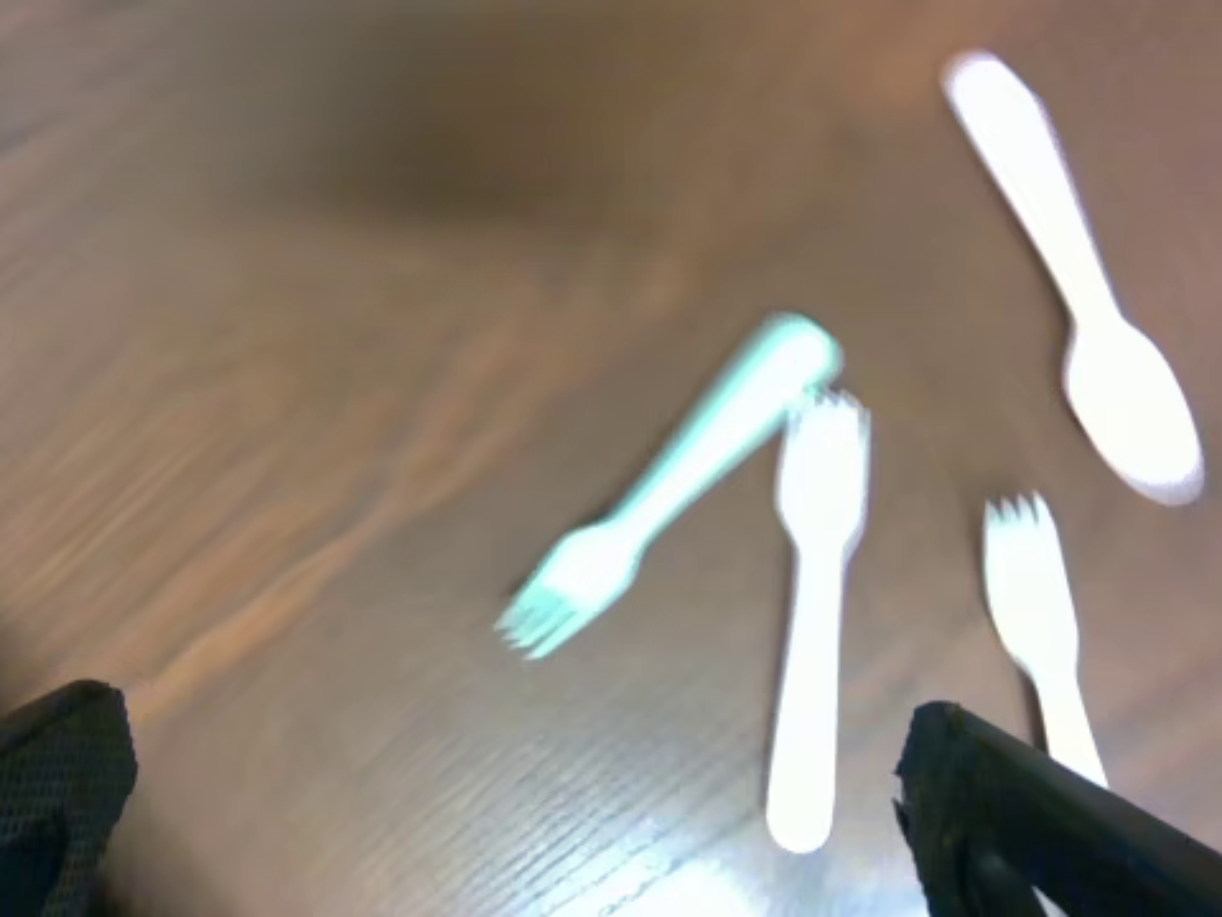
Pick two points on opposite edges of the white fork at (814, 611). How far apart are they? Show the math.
Real size ≈ 16.6 cm
Edges: (798, 852), (829, 394)
Size in the image = √((829 − 798)² + (852 − 394)²) = 459 px
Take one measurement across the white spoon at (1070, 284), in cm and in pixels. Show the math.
Real size ≈ 17.8 cm
Edges: (959, 56), (1177, 502)
Size in the image = √((1177 − 959)² + (502 − 56)²) = 496 px
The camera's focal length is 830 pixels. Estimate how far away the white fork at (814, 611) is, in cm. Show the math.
Depth = focal length × real size / size in the image = 830 × 16.6 / 459 = 30.0 cm
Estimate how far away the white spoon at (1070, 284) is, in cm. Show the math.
Depth = focal length × real size / size in the image = 830 × 17.8 / 496 = 29.8 cm
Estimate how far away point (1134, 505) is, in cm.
28.5
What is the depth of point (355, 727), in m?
0.323
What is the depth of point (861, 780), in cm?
29.3
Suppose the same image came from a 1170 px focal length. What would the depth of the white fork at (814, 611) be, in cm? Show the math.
Depth = focal length × real size / size in the image = 1170 × 16.6 / 459 = 42.3 cm
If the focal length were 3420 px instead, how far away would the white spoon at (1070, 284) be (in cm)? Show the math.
Depth = focal length × real size / size in the image = 3420 × 17.8 / 496 = 122.7 cm
